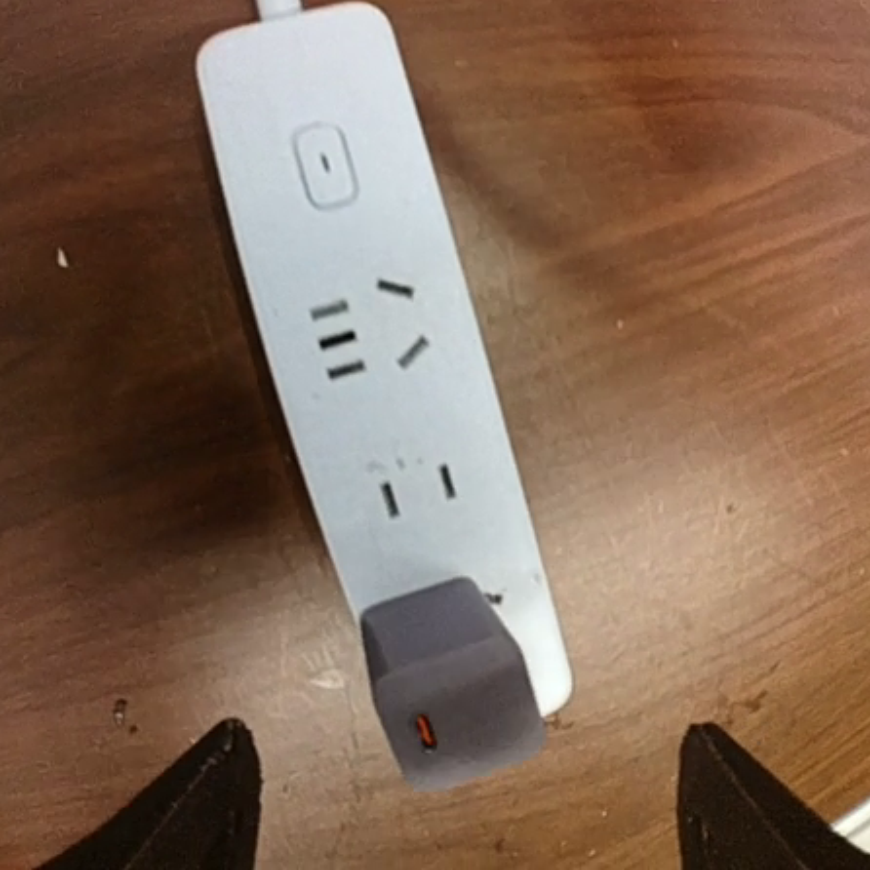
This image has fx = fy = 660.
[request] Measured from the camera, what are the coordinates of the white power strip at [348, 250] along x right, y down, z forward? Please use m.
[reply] (-0.023, -0.035, 0.130)
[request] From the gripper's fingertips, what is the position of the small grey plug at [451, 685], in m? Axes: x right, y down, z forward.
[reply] (-0.003, -0.007, 0.014)
